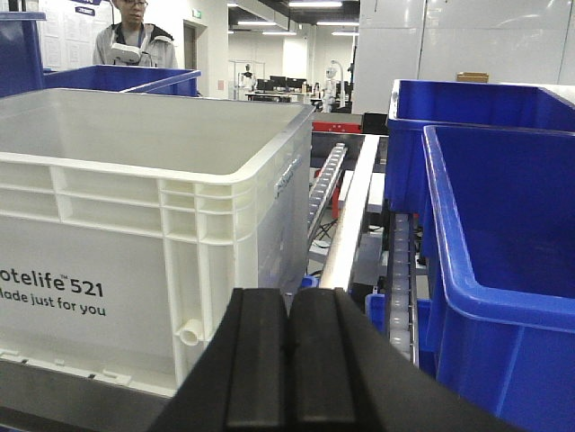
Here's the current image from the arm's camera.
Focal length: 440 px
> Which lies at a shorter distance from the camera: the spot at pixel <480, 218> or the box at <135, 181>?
the box at <135, 181>
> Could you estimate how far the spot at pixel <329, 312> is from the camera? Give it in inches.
4.1 inches
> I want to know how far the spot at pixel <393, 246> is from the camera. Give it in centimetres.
72.0 centimetres
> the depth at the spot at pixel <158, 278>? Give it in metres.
0.366 metres
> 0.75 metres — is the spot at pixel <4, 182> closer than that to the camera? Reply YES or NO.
YES
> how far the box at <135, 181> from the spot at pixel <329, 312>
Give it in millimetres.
262 millimetres
